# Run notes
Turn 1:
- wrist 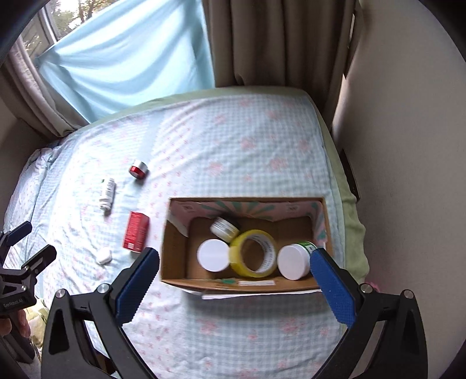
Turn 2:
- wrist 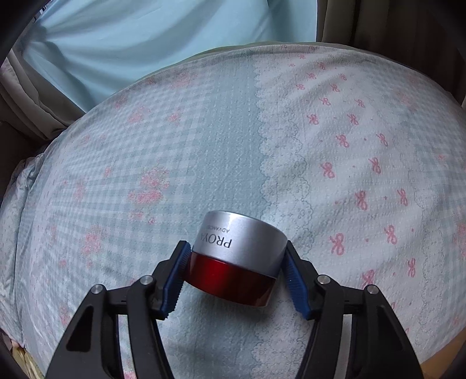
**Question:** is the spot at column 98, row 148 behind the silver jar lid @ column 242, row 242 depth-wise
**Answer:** yes

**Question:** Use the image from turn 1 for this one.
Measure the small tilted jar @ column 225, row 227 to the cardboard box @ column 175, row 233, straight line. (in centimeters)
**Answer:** ~10.7 cm

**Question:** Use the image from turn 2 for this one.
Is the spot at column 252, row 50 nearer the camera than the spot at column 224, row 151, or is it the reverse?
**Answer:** Pretty sure it's the spot at column 224, row 151.

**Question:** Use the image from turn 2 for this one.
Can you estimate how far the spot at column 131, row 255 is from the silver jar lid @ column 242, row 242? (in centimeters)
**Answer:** Straight line: 11.9 cm.

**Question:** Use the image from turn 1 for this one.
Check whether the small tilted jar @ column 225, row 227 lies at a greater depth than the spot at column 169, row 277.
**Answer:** yes

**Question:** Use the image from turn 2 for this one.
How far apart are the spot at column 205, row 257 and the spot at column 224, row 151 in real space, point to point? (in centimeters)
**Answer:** Best guess: 10.5 cm.

